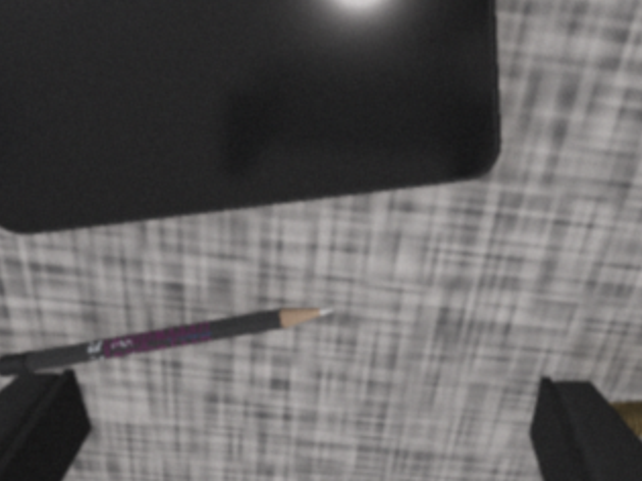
Q1. How far is it, along the gripper's heading, from the fingertips to the phone? Tell me briefly.
A1. 2.5 in from the fingertips.

Q2. From the fingertips, how far forward (along the gripper axis) is point 443,104? Tell me briefly.
A2. Something like 2.5 in.

Q3. In the image from the wrist camera, what shift lines the gripper up on the phone? Tell me briefly.
A3. 1.1 in left and 1.8 in up to line up with the phone.

Q4. Say whether I should move up or down, in my camera's view, to point at point 443,104. Tell me briefly.
A4. The answer is up.

Q5. Move the end effector until it points at point 70,227 — how far in each direction, sideways and vertical? Tell me briefly.
A5. Just 2.9 in left and 0.1 in up.

Q6. to get to point 202,145, which way does the gripper go and how far on each axis
Tell me briefly.
A6. 1.3 in left, 1.0 in up and 2.5 in forward.

